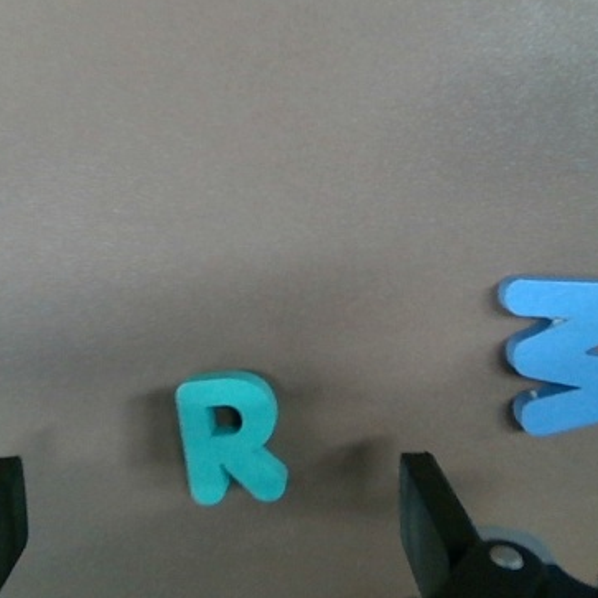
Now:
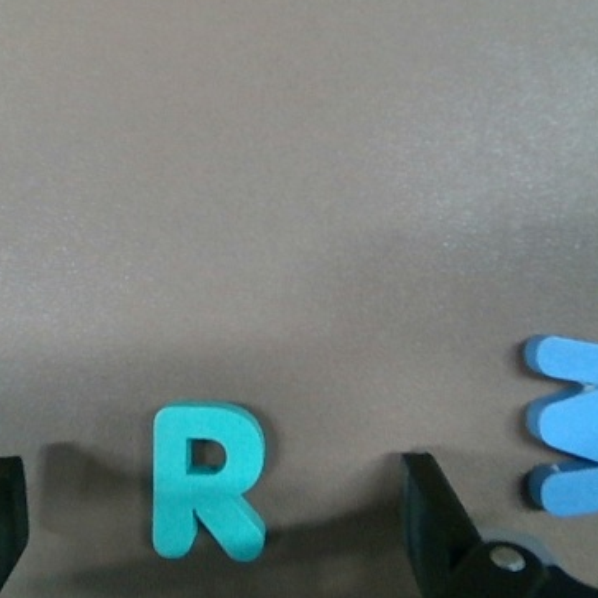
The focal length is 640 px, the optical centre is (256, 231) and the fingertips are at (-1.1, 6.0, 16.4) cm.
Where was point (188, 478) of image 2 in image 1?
[213, 439]
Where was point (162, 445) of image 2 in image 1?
[186, 414]
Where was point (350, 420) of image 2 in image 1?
[348, 369]
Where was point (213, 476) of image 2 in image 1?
[234, 435]
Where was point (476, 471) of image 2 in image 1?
[465, 404]
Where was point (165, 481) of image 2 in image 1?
[193, 444]
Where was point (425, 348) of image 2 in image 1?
[409, 298]
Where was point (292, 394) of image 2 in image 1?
[295, 348]
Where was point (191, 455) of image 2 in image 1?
[213, 419]
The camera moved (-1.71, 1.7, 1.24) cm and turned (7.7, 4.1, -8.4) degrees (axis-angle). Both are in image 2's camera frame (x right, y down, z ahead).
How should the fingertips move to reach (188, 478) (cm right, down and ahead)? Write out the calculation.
Match in image 1: (213, 439)
Lens distortion: small
Corrected for the turn = (213, 439) rotated by (-7.7, -4.1, 8.4) degrees = (125, 529)
Disparity in x = 125 - 188 = -63 px
Pixels from centre = 125 - 256 = -131 px
Depth = (focal length · move right - pixels from centre · move ahead) / disparity = (640 · (-1.71) - (-131) · 1.24) / (-63) = (-1094.4 - (-162.44)) / (-63) = -931.96 / (-63) = 14.8 cm
Right of the camera = (x - centre x) · depth / focal length = (188 - 256) · 14.8 / 640 = -1.6 cm
Down from the camera = (y - centre y) · depth / focal length = (478 - 231) · 14.8 / 640 = 5.7 cm
From the fingertips = (right, down, depth) - fingertips = (-1.6, 5.7, 14.8) - (-1.1, 6.0, 16.4) = (-0.5, -0.3, -1.6) cm
Would the fingertips close on that exact spot? yes
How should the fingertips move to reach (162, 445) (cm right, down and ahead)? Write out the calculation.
Match in image 1: (186, 414)
Lens distortion: small
Corrected for the turn = (186, 414) rotated by (-7.7, -4.1, 8.4) degrees = (100, 497)
Disparity in x = 100 - 162 = -62 px
Pixels from centre = 100 - 256 = -156 px
Depth = (focal length · move right - pixels from centre · move ahead) / disparity = (640 · (-1.71) - (-156) · 1.24) / (-62) = (-1094.4 - (-193.44)) / (-62) = -900.96 / (-62) = 14.5 cm
Right of the camera = (x - centre x) · depth / focal length = (162 - 256) · 14.5 / 640 = -2.1 cm
Down from the camera = (y - centre y) · depth / focal length = (445 - 231) · 14.5 / 640 = 4.8 cm
From the fingertips = (right, down, depth) - fingertips = (-2.1, 4.8, 14.5) - (-1.1, 6.0, 16.4) = (-1.0, -1.2, -1.9) cm
Would the fingertips close on that exact spot? maybe
